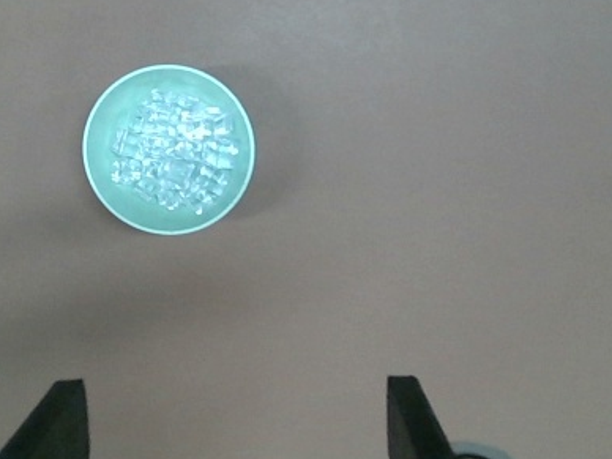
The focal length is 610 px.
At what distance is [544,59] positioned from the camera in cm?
54.2

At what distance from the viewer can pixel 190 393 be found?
1.888 feet

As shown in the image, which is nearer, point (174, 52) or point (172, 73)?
point (172, 73)

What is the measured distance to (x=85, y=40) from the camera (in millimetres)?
495

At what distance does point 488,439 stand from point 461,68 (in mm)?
357

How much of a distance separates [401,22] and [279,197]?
186 mm

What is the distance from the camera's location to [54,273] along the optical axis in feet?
1.761

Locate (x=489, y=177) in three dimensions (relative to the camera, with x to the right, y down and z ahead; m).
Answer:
(0.166, -0.048, 0.561)

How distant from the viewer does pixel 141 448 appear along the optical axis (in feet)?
1.911

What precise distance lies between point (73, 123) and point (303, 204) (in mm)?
212

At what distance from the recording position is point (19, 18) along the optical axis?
0.486m

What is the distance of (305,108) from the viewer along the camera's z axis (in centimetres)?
52.8

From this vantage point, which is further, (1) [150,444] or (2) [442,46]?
(1) [150,444]

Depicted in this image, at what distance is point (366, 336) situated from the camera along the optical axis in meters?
0.582

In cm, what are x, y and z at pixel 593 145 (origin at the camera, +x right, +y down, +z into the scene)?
(26.3, -7.7, 56.5)

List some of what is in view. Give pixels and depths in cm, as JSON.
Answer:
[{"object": "pale green bowl", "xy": [101, 188], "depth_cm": 48.1}, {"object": "ice", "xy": [172, 149], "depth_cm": 49.8}]

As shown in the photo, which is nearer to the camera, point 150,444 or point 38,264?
point 38,264

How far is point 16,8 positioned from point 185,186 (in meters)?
0.206
